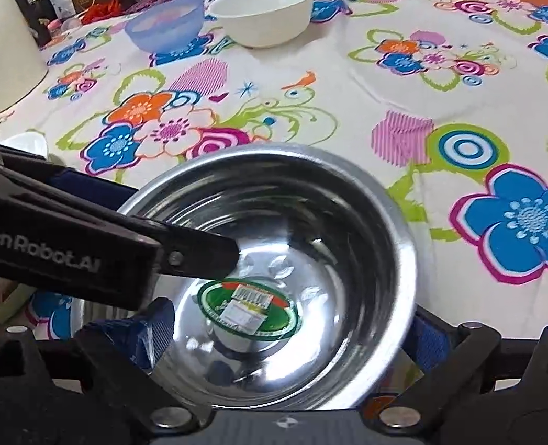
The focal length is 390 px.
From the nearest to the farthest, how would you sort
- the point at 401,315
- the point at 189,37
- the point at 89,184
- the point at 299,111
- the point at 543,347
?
the point at 543,347 < the point at 401,315 < the point at 89,184 < the point at 299,111 < the point at 189,37

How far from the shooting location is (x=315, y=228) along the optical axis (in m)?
0.18

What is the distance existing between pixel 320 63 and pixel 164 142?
0.16 m

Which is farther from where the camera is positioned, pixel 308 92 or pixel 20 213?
pixel 308 92

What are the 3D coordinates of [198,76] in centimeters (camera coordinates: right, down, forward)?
(-7.9, -14.9, 37.8)

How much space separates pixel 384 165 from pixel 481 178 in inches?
2.52

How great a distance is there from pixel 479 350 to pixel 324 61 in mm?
323

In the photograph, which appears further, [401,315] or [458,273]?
[458,273]

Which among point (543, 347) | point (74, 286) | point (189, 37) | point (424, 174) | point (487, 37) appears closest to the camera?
point (543, 347)

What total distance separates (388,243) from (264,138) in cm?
17.2

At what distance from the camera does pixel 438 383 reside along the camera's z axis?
0.07m

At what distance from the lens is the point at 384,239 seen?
140mm

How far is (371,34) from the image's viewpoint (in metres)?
0.37

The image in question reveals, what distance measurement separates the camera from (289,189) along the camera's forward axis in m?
0.18

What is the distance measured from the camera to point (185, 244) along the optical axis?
0.451 ft

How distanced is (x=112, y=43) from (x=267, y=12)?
1.063ft

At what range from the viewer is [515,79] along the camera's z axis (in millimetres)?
279

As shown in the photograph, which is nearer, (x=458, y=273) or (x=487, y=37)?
(x=458, y=273)

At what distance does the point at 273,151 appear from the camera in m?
0.18

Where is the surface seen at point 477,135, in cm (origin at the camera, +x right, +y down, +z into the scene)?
(14.3, -6.1, 24.6)

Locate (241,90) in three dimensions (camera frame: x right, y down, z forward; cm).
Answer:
(-3.0, -11.8, 33.6)

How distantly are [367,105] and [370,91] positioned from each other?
2.0 centimetres

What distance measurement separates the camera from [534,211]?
0.20m
